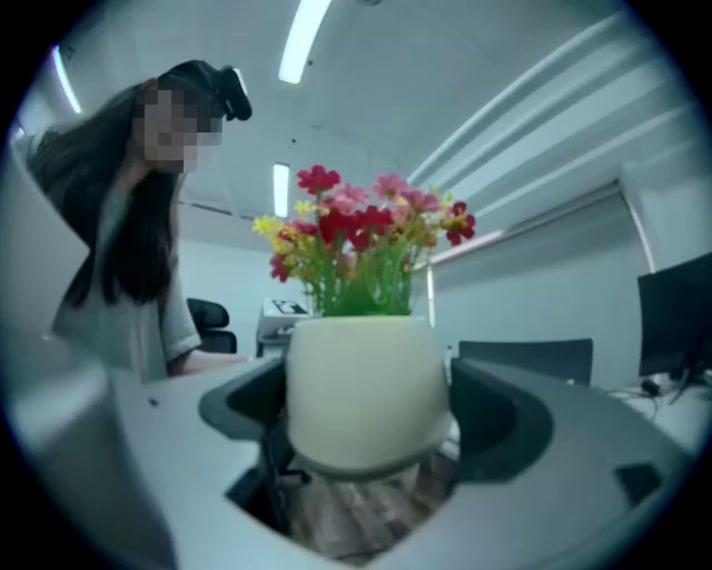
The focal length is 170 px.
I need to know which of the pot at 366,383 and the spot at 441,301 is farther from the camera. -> The spot at 441,301 is further.
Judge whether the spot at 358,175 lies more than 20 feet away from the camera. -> no
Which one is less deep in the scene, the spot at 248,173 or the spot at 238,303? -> The spot at 248,173 is closer.
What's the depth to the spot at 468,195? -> 3.3 feet from the camera.
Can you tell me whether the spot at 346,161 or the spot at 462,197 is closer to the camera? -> The spot at 462,197 is nearer the lens.
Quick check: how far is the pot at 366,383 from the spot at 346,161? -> 8.6 feet or so.
